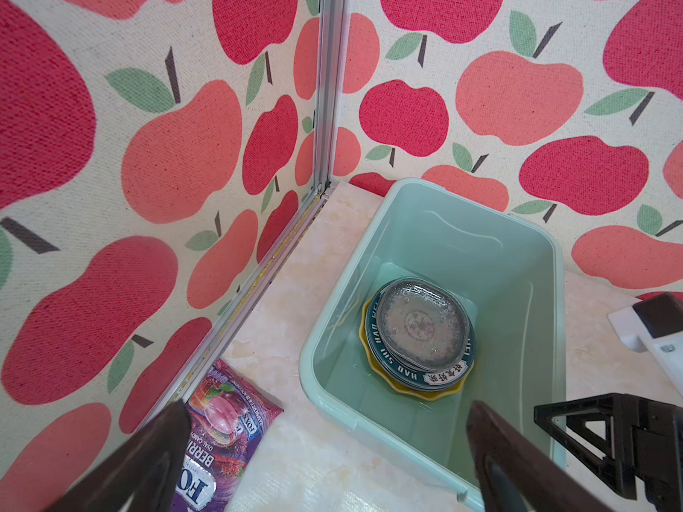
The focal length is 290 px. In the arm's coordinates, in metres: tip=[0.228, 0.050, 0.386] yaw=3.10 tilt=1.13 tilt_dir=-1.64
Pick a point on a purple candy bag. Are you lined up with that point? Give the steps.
Purple candy bag: at (221, 425)
Spot straight below the gripper: (309, 473)
Gap right in the picture ≈ -0.121 m
Gap up in the picture ≈ 0.050 m
Picture right, in the arm's axes = (cos(yaw), sin(yaw)) = (cos(3.10), sin(3.10)) = (-0.999, 0.042)
Picture up, in the arm's axes = (-sin(yaw), cos(yaw)) = (-0.042, -0.999)
Move = gap right × picture right + gap up × picture up = -0.121 × (-0.999, 0.042) + 0.050 × (-0.042, -0.999) = (0.119, -0.055) m
New position = tip + move = (0.228, 0.050) + (0.119, -0.055) = (0.347, -0.005) m
Distance to move = √(0.119² + (-0.055)²) = 0.131 m
Lined up (within 0.02 m)? 0.131 ≥ 0.02, so no
